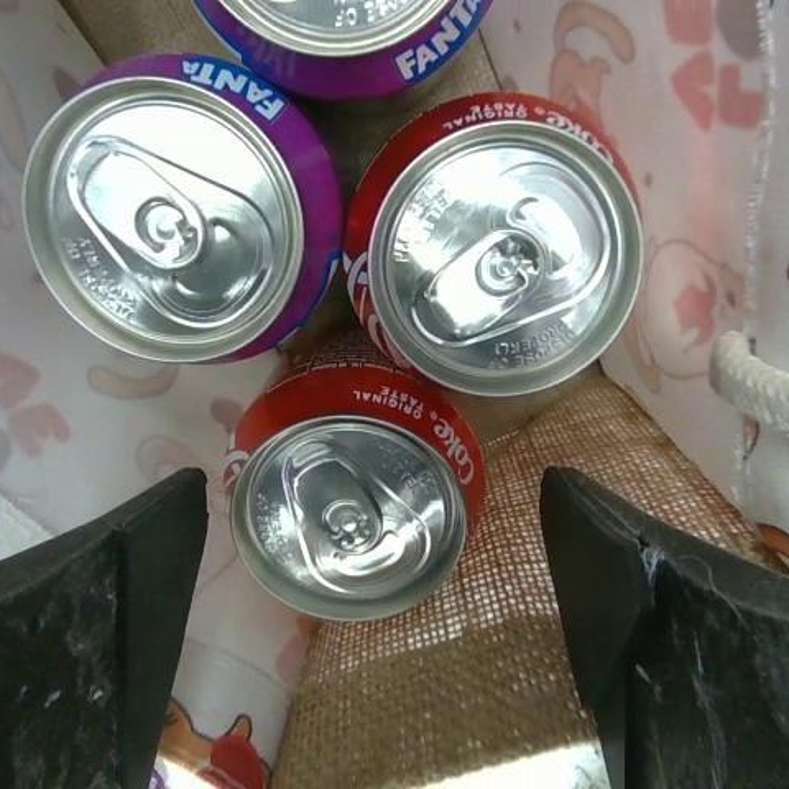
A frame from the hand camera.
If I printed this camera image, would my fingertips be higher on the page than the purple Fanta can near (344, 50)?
no

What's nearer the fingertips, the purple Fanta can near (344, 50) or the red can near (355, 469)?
the red can

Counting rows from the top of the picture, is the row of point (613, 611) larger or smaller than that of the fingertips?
larger

